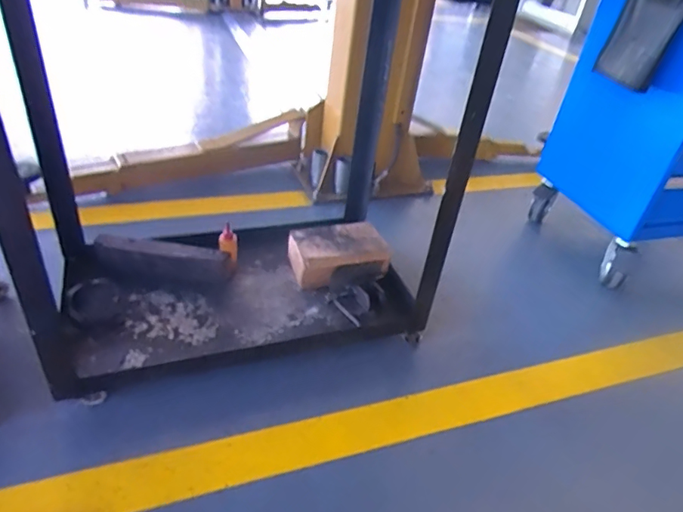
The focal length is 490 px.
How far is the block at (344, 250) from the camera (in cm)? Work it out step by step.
Endpoints: (289, 261), (389, 246)
Actual span ≈ 27.6 cm
Span in pixels = √((389 - 289)² + (261 - 246)²) = 101 px
Distance = focal length · actual span / span in pixels = 490 · 27.6 / 101 = 133.9 cm
